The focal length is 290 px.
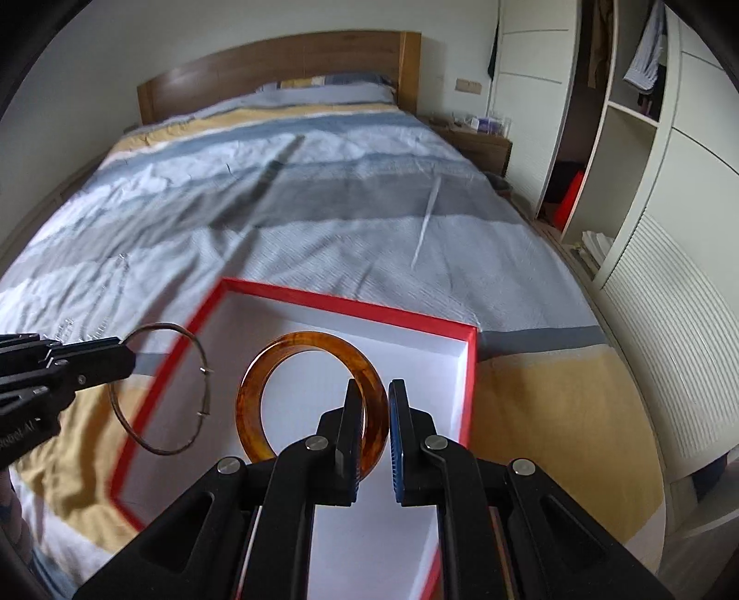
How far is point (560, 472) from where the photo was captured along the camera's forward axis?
14.3cm

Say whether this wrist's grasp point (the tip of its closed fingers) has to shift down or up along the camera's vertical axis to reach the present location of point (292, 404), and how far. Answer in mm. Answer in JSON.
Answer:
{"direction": "down", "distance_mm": 27}

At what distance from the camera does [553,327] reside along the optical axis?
224 mm

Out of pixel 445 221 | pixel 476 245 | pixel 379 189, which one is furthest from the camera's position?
pixel 379 189

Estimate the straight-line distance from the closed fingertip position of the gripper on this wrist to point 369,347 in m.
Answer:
0.089

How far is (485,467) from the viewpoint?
0.071m

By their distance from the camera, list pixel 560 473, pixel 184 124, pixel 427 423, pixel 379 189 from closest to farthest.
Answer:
pixel 427 423 → pixel 560 473 → pixel 379 189 → pixel 184 124

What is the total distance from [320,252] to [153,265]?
0.233 meters

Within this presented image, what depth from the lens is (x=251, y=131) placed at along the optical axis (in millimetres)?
790

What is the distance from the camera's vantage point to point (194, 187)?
17.61 inches

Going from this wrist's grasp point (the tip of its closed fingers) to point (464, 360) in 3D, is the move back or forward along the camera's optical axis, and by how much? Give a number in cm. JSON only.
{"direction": "forward", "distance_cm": 6.5}

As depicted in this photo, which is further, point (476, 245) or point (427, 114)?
point (427, 114)

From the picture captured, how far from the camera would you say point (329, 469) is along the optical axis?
7.2 centimetres

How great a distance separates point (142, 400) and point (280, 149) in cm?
61.5

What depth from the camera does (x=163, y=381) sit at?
0.163 m

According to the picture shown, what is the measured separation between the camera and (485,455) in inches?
6.24

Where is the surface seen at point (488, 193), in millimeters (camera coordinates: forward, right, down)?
(411, 184, -198)

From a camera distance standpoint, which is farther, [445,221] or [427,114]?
[427,114]

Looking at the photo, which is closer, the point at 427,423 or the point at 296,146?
the point at 427,423

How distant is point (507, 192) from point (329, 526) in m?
1.392

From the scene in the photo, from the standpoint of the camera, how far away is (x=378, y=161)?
481 mm

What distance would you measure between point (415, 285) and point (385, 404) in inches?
6.34

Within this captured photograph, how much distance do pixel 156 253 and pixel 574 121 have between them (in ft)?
4.813

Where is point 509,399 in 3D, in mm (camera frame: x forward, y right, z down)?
(181, 95, 61)

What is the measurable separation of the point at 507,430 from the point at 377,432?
0.114m

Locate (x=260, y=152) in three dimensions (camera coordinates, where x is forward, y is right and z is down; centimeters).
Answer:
(57.0, -28.0, -39.5)

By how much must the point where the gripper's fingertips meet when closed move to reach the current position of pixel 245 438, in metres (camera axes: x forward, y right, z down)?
(-0.013, -0.063, 0.022)
